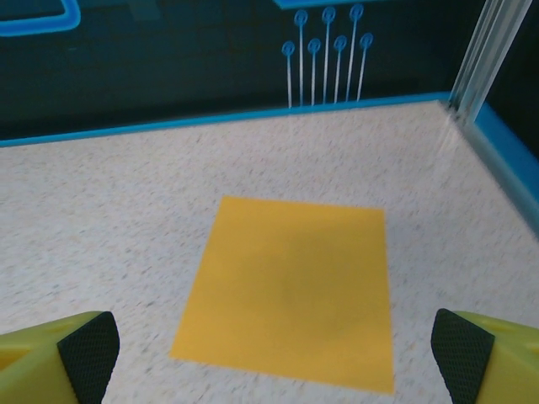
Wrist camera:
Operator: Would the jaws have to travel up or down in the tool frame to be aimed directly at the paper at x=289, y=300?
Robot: Down
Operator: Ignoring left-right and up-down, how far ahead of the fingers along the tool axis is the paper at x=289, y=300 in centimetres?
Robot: 17.4 cm
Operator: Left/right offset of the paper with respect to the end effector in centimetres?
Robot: Right 1.5 cm
